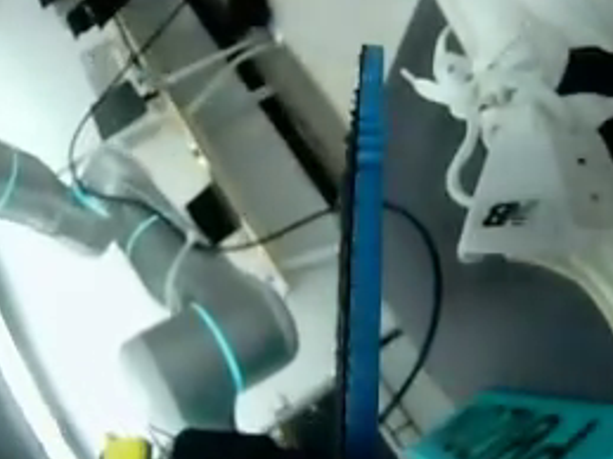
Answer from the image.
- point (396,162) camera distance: 0.58 m
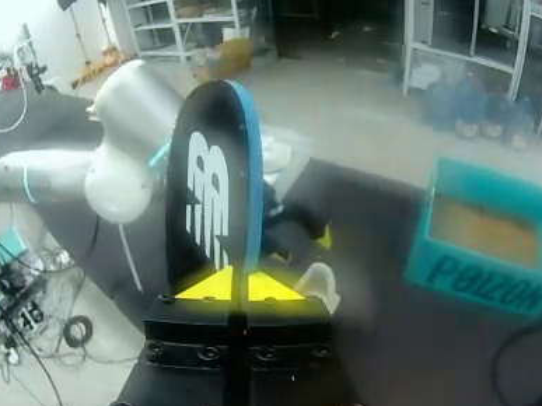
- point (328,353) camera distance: 0.08 m
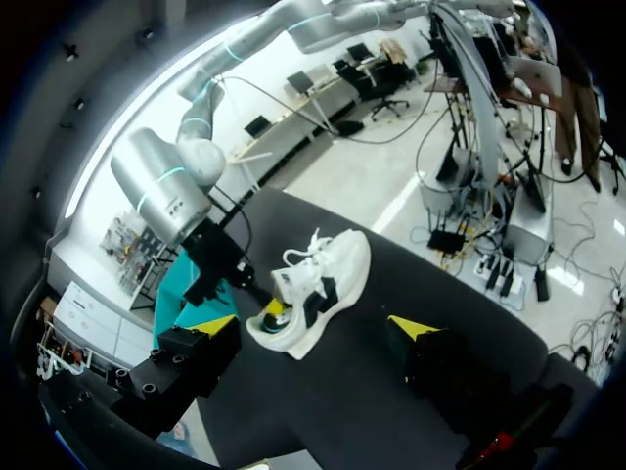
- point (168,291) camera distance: 0.73 m
